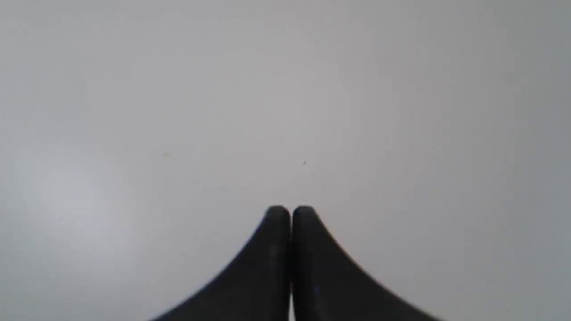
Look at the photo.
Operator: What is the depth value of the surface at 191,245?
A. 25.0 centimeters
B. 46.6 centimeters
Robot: A
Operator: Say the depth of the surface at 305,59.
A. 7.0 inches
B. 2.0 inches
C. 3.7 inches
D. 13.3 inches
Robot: D
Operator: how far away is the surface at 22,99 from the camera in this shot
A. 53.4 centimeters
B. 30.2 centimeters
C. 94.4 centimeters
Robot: B
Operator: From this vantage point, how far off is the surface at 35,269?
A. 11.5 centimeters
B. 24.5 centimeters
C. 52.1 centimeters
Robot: B
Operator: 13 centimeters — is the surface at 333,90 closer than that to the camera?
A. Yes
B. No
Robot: B
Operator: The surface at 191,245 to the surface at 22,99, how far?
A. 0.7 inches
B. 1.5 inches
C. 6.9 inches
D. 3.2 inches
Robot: C
